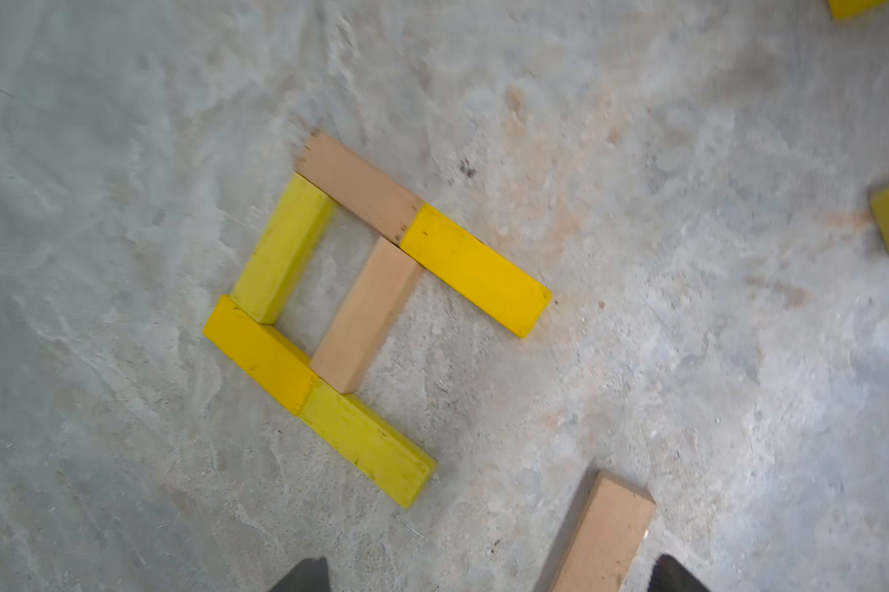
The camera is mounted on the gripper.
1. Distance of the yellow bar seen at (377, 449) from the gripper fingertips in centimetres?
14.8
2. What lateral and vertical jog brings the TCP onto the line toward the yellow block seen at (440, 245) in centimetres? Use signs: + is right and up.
(-2.8, 3.4)
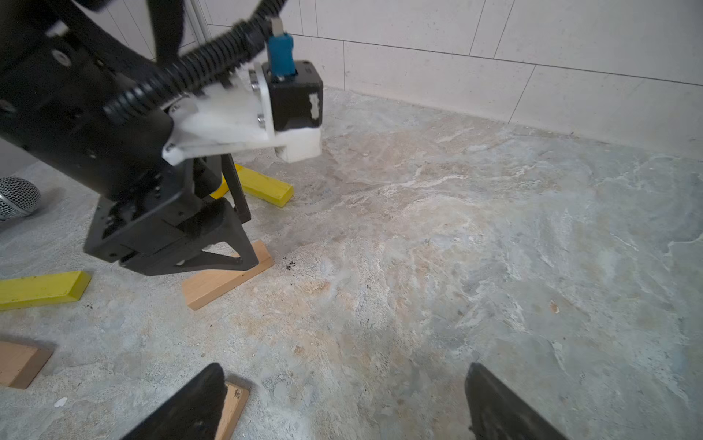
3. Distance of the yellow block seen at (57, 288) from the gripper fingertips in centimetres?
34.3
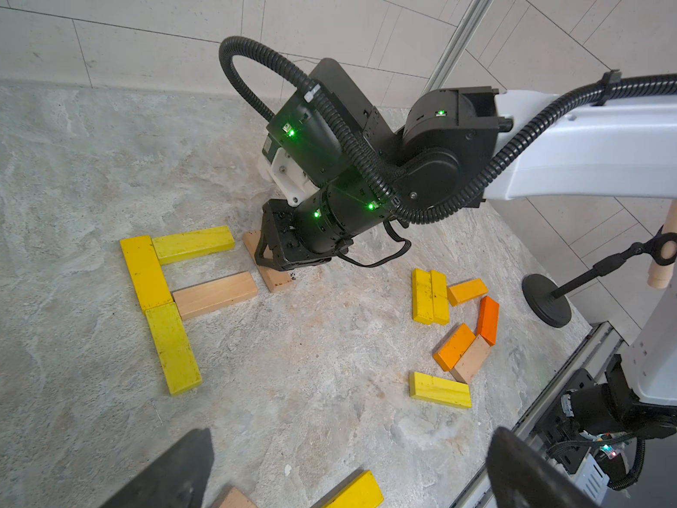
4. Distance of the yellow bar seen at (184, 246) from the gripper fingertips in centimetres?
32.5
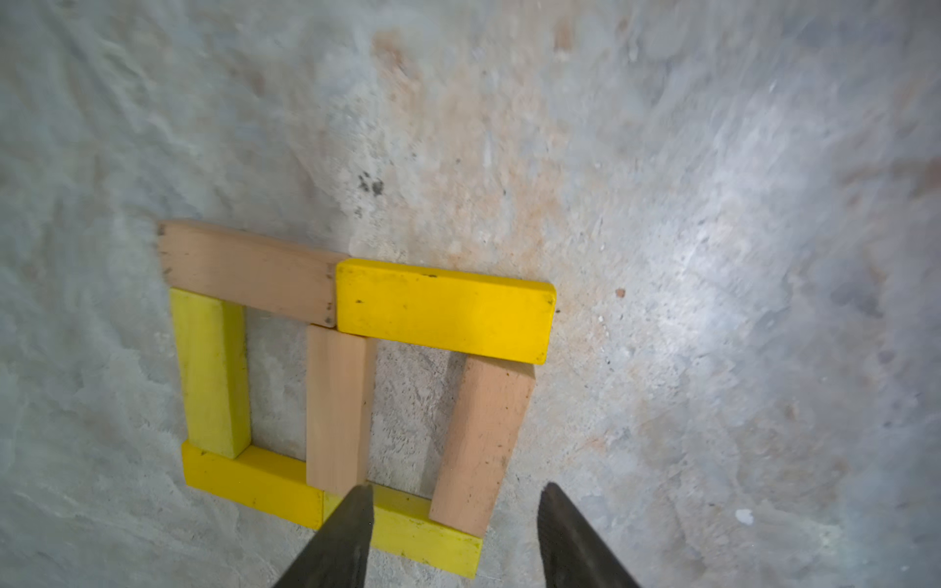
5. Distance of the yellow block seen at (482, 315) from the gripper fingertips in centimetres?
5.9
